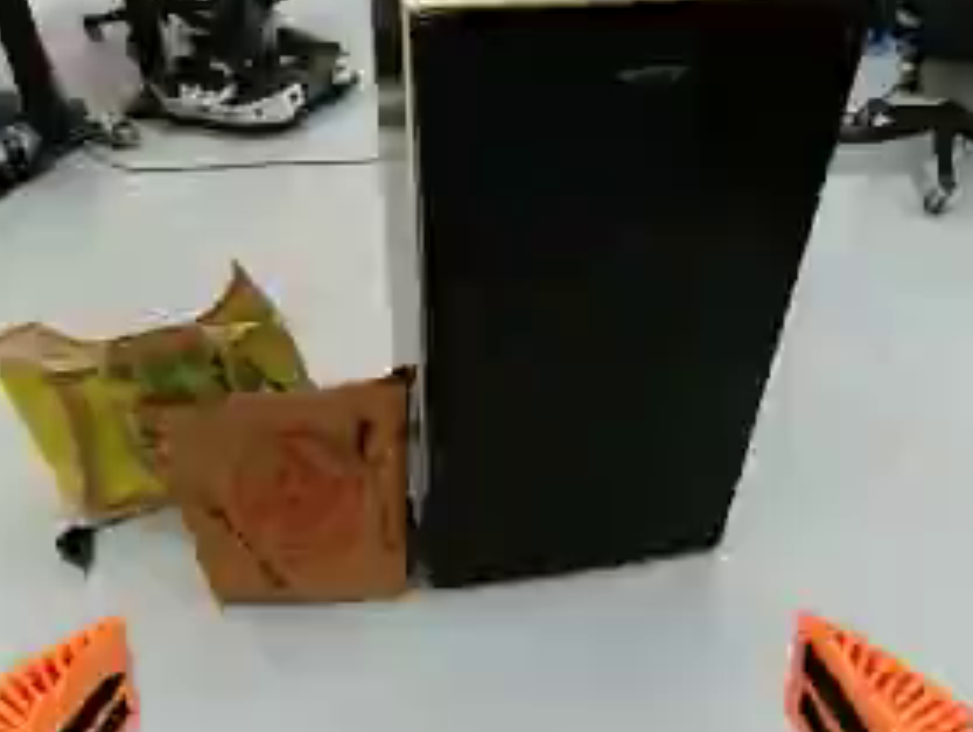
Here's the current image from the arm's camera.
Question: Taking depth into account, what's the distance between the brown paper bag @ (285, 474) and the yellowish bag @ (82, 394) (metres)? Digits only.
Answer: 0.41

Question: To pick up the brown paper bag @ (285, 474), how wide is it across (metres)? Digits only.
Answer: 0.30

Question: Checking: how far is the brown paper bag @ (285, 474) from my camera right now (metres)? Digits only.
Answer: 1.15

